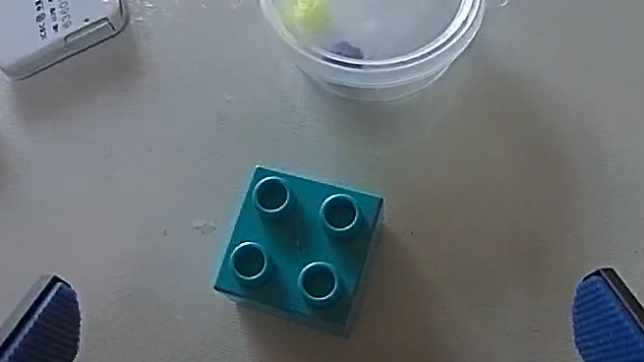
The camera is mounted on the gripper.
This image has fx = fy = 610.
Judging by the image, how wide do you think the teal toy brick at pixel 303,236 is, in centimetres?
3.2 cm

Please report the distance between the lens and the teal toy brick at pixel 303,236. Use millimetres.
132 mm

